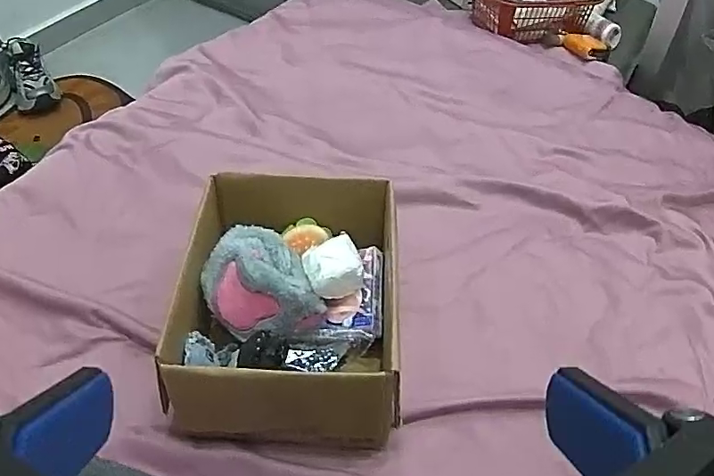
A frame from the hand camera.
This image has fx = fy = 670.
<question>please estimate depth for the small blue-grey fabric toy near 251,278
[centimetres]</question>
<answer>45.0</answer>
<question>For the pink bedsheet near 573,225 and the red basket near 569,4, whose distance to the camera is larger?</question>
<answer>red basket</answer>
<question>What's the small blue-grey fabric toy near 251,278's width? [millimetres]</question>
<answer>76</answer>
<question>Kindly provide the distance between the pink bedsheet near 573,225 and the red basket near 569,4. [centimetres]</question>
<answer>45.5</answer>
